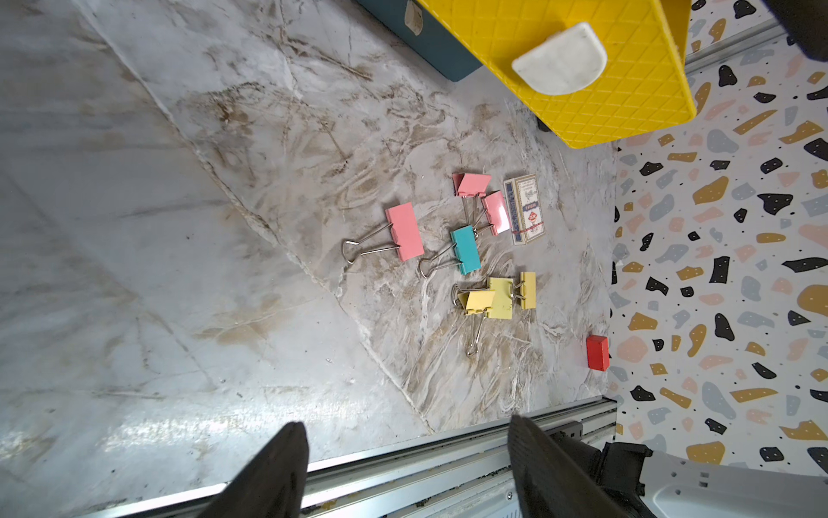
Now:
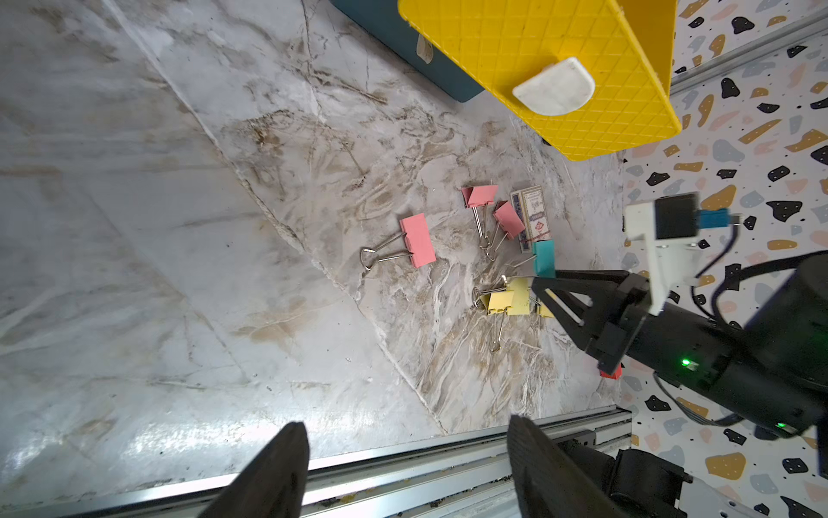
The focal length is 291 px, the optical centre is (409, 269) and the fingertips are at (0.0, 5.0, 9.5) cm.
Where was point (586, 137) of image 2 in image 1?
[590, 121]
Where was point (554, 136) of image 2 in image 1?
[555, 119]
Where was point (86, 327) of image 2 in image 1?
[14, 334]
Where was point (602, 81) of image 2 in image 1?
[615, 55]
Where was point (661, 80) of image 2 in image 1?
[680, 56]
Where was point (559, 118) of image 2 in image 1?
[563, 99]
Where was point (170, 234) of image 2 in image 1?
[117, 224]
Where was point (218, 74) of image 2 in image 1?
[171, 37]
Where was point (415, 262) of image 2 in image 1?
[402, 255]
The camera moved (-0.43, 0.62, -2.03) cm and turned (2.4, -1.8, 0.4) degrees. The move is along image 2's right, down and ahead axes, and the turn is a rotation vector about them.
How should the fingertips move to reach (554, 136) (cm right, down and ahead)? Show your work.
Match in image 1: (555, 119)
Lens distortion: small
Without the rotation = (555, 119) rotated by (-2.4, 1.8, -0.4) degrees = (562, 131)
Shift in x = 562 - 554 = 8 px, too small to triangulate
Depth by eye ~ 20.7 cm
Right of the camera ~ 10.4 cm
Down from the camera ~ -8.9 cm
From the fingertips = (right, down, depth) - fingertips = (10.4, -8.9, 20.7) - (0.0, 5.0, 9.5) = (10.4, -13.9, 11.2) cm
Between the fingers? no
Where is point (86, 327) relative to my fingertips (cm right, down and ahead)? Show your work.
Match in image 1: (14, 334)
Lens distortion: small
Without the rotation = (14, 334) rotated by (-2.4, 1.8, -0.4) degrees = (36, 347)
Shift in x = 36 - 86 = -50 px
Pixels from centre = 36 - 409 = -373 px
Depth = (focal length * move right - pixels from centre * move ahead) / shift = (291 * (-0.43) - (-373) * (-2.03)) / (-50) = (-125.13 - 757.19) / (-50) = -882.32 / (-50) = 17.6 cm
Right of the camera ~ -19.6 cm
Down from the camera ~ 3.2 cm
From the fingertips = (right, down, depth) - fingertips = (-19.6, 3.2, 17.6) - (0.0, 5.0, 9.5) = (-19.6, -1.8, 8.1) cm
Between the fingers? no
